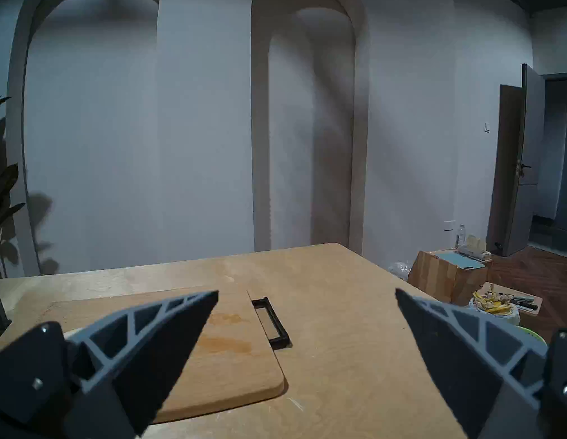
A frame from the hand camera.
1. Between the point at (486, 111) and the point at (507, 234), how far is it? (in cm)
Close to 134.0 centimetres.
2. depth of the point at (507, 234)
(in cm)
I'd estimate 259.4 centimetres.
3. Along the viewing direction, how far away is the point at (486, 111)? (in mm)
It's 2443 millimetres away.
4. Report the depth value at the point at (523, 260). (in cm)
Its depth is about 248.0 centimetres.
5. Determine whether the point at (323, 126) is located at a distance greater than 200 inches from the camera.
No.
